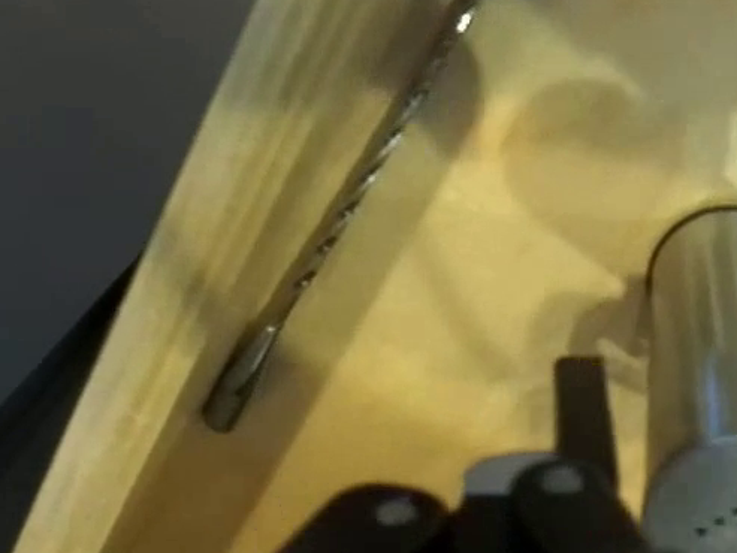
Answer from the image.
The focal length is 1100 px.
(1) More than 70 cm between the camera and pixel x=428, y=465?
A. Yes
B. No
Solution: B
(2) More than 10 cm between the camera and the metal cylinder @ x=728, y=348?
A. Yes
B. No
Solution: A
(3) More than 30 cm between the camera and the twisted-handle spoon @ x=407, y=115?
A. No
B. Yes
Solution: A
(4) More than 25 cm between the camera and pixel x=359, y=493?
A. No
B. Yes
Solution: A
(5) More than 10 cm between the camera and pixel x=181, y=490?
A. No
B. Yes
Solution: B
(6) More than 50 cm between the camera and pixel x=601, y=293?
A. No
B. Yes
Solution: A
